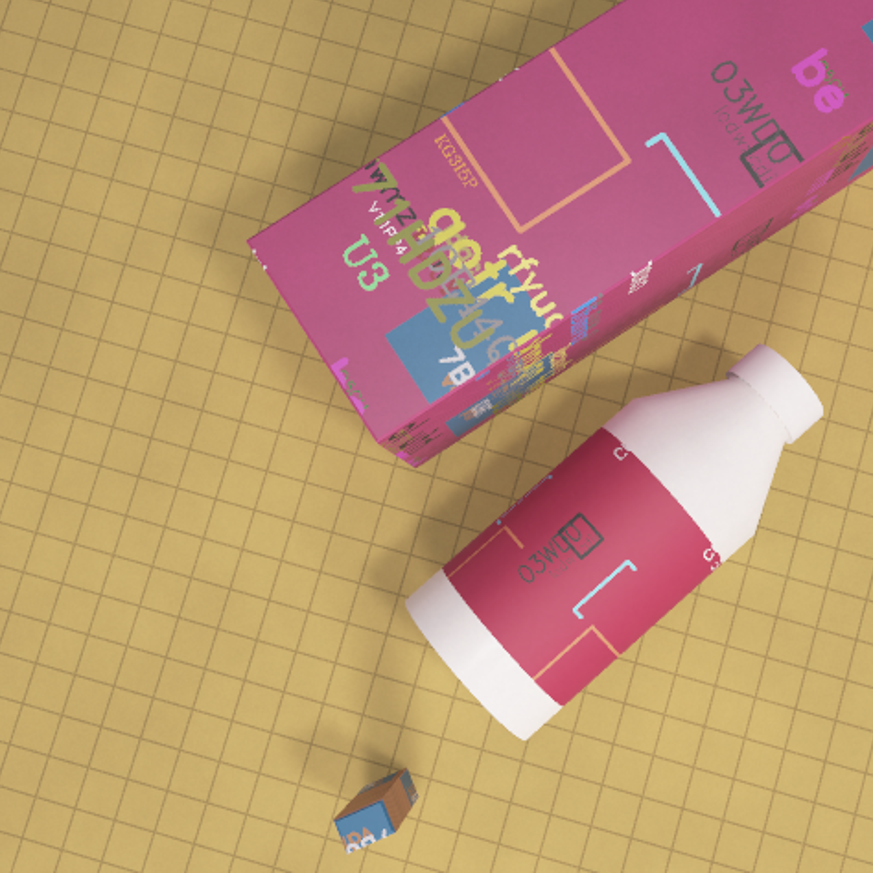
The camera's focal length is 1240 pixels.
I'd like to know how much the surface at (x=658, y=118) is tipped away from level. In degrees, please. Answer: 0°.
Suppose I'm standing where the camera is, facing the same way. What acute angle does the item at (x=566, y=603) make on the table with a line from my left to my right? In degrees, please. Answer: 41°.
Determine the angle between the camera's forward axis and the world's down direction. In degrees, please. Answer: 9°.
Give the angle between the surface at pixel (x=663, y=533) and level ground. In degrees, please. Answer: 18°.
